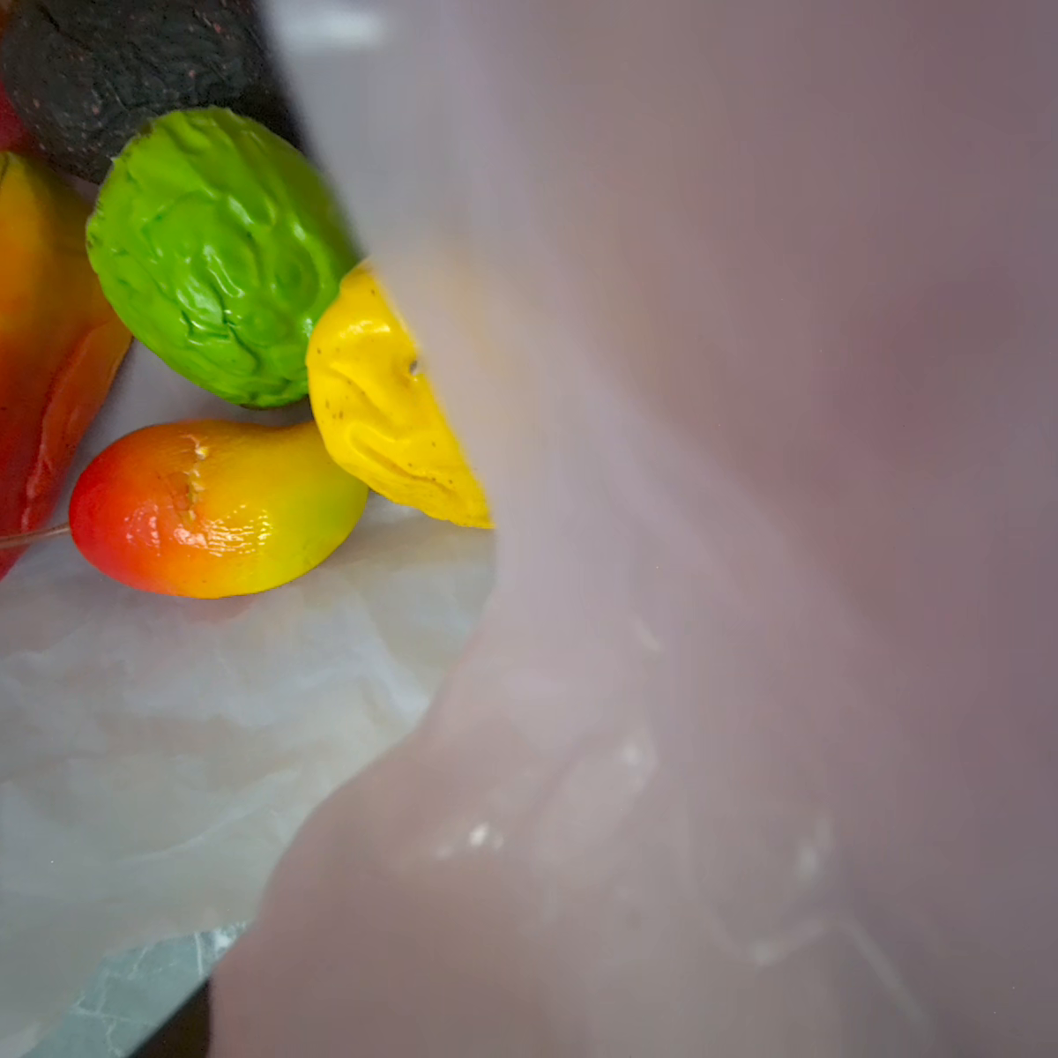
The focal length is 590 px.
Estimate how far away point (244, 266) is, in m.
0.147
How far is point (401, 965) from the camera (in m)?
0.079
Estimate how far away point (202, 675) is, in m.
0.171
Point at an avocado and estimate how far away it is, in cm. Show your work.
Position in the image: (99, 63)
Opposite edges: (9, 100), (267, 51)
Size in the image = sqrt((267 - 9)^2 + (100 - 51)^2) = 263 px
True size: about 7.2 cm
Depth = focal length * true size / size in the image = 590 * 7.2 / 263 = 16.2 cm
